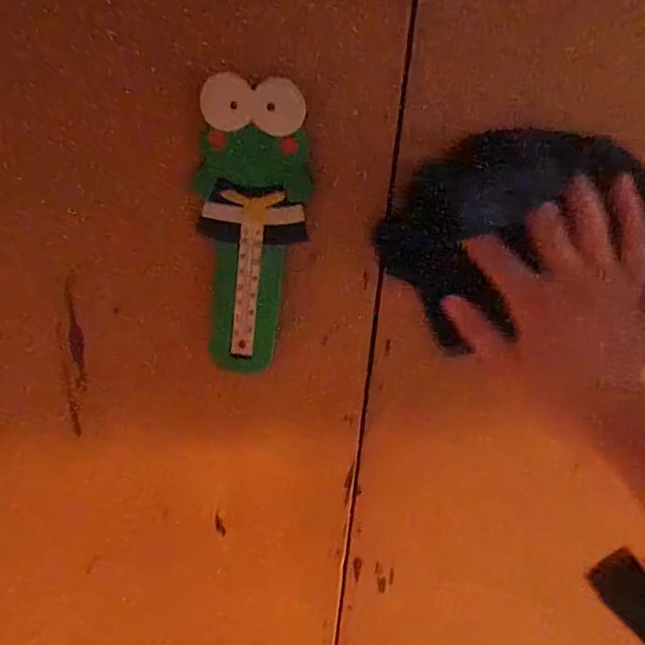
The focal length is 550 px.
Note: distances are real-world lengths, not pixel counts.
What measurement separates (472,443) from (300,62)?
25.7cm

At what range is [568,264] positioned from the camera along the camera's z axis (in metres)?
0.307

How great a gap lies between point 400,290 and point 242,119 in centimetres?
13.9

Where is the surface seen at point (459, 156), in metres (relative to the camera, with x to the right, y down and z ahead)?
(0.079, -0.096, 0.319)

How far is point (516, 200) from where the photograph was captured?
311mm

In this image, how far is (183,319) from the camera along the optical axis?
0.428 metres

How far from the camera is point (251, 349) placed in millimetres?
357

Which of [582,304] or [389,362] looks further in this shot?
[389,362]

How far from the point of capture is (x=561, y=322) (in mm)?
314

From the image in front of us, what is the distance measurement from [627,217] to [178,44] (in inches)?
10.21

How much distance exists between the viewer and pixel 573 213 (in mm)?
303

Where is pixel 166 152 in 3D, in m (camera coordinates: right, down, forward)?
(-0.085, -0.092, 0.300)

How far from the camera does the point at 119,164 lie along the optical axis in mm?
278

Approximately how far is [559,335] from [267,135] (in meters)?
0.204

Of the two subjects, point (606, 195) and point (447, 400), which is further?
point (447, 400)

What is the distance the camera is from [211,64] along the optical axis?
0.303m

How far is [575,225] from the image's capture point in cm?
30.3

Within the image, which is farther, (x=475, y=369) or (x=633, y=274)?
(x=475, y=369)

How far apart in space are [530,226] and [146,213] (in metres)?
0.214

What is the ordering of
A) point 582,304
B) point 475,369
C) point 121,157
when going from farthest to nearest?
point 475,369, point 582,304, point 121,157

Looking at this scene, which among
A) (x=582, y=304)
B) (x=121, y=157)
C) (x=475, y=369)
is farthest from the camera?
(x=475, y=369)

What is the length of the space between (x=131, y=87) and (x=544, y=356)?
0.266m

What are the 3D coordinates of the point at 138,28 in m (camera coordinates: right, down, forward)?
(-0.090, -0.143, 0.269)
